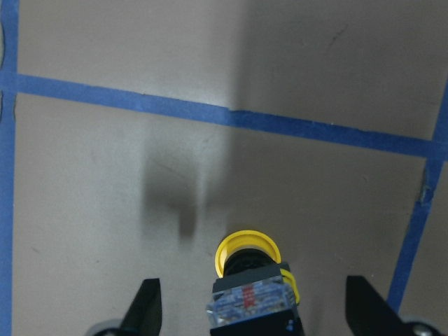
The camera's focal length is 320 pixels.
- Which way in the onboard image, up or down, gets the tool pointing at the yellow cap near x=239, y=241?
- Up.
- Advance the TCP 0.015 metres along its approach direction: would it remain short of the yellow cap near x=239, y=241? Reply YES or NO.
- YES.
